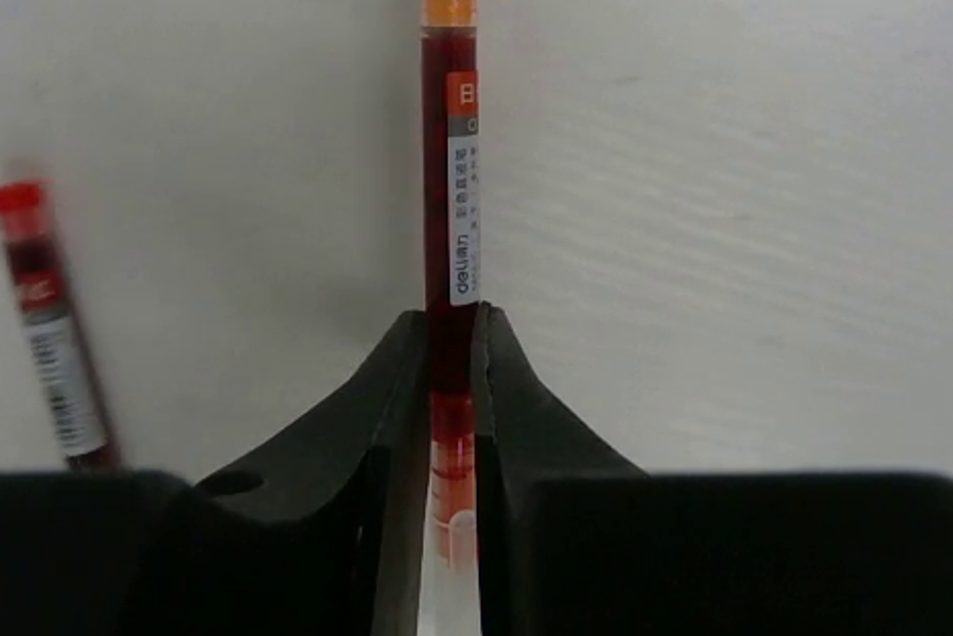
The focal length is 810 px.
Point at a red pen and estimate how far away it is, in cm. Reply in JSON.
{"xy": [19, 205], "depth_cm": 16.5}
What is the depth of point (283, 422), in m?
0.18
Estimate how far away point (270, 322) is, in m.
0.17
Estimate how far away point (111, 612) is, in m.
0.03
